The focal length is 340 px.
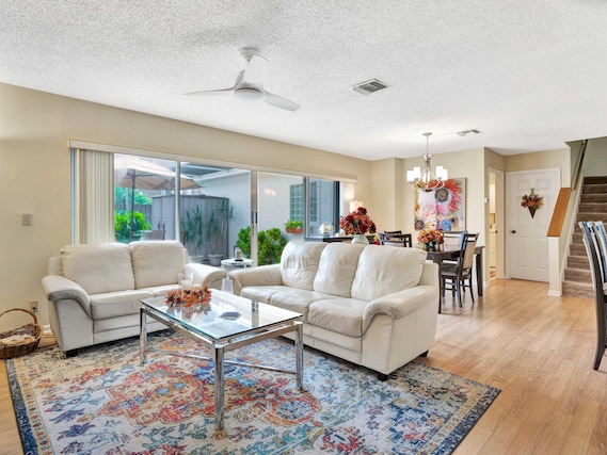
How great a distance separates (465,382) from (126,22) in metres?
3.44

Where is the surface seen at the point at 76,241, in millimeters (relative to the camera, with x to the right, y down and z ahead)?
(-2478, 151, 3782)

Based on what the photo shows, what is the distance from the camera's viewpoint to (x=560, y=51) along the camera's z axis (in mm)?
2615

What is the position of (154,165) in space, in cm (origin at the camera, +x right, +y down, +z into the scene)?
(-190, -79, 441)

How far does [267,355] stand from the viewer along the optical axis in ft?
9.83

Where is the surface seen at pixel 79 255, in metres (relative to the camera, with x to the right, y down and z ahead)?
(-2.22, 0.28, 3.44)

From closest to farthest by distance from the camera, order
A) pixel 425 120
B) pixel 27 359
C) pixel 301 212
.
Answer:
pixel 27 359
pixel 425 120
pixel 301 212

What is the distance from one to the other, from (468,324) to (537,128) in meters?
2.96

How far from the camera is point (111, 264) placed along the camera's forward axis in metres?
3.59

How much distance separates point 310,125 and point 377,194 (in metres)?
3.09

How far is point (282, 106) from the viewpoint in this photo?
2998 millimetres

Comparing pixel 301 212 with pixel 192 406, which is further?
pixel 301 212

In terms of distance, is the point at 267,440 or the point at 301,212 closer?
the point at 267,440

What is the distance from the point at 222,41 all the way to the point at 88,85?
1.70 meters

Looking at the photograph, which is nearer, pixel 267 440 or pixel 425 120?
pixel 267 440

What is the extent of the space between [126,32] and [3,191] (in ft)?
7.01

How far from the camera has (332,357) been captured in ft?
9.58

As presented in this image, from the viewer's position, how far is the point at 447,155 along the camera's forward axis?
6544 millimetres

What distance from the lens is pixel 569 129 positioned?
15.8ft

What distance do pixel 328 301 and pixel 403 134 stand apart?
3.24 meters

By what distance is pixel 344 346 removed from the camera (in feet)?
8.86

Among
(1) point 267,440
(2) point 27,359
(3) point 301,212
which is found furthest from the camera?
(3) point 301,212

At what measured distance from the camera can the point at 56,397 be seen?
231cm
